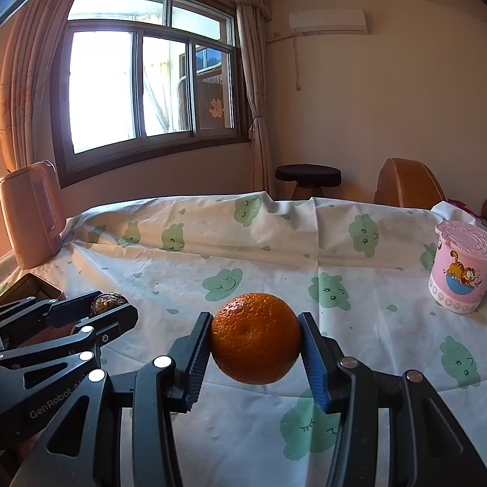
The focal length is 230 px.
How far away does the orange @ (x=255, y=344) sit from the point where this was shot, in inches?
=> 3.6 in
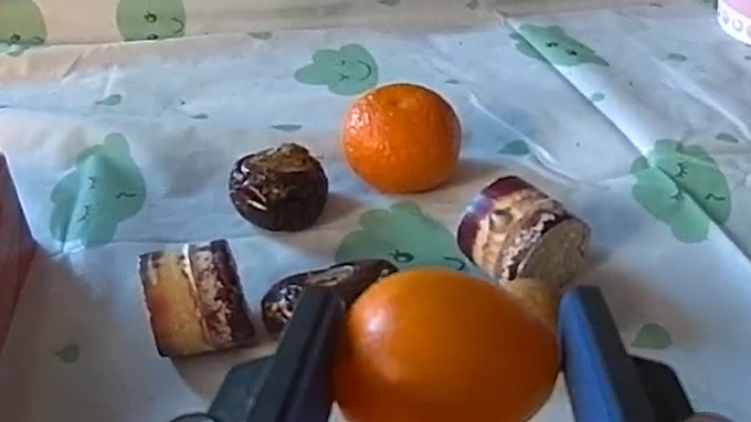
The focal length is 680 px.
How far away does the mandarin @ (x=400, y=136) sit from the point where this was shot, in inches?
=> 9.8 in
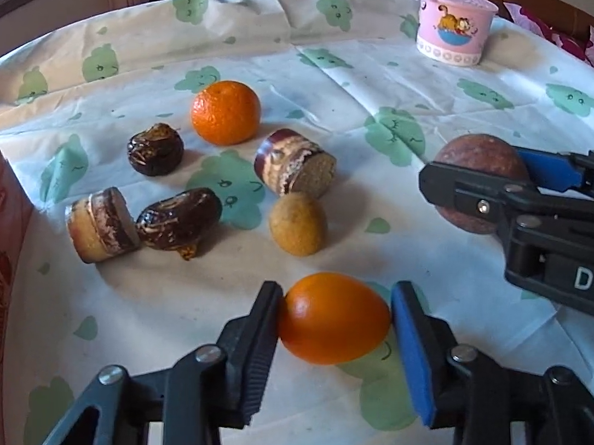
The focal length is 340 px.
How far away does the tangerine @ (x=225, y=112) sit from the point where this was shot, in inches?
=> 7.5 in
